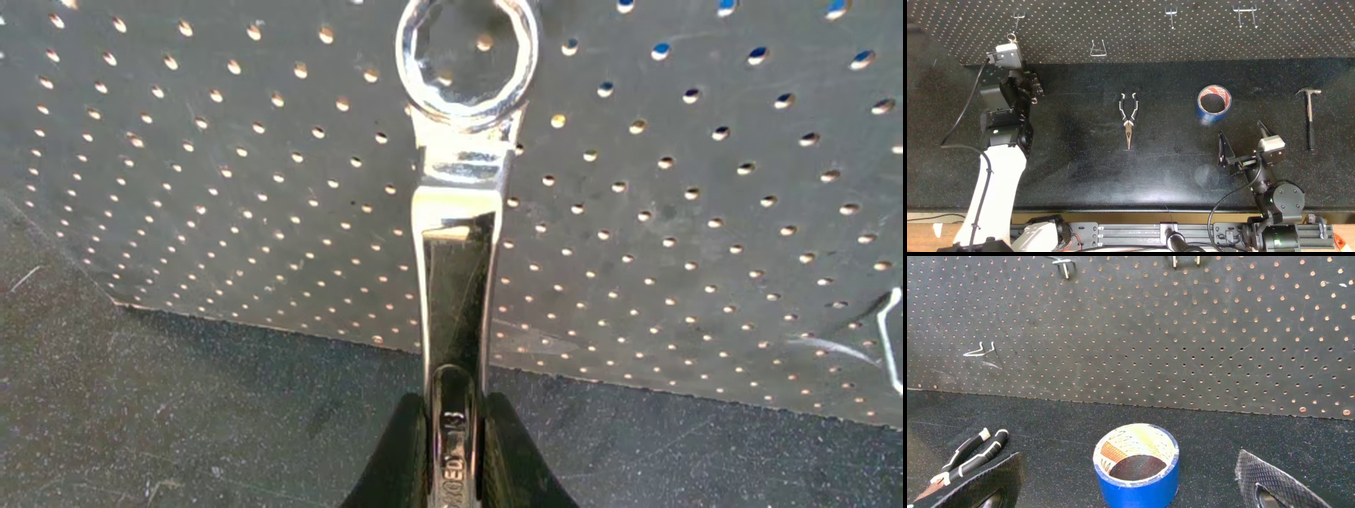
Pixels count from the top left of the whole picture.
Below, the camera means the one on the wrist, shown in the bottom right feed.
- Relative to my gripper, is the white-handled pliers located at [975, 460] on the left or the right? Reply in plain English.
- From the hand's current position, the white-handled pliers located at [975, 460] is to the left.
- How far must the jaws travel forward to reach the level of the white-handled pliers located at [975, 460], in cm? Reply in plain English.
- The axial distance from the jaws to the white-handled pliers located at [975, 460] is 12.2 centimetres.
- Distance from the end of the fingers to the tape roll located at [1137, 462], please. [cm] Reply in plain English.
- Measured at the fingertips, my distance to the tape roll located at [1137, 462] is 22.1 centimetres.
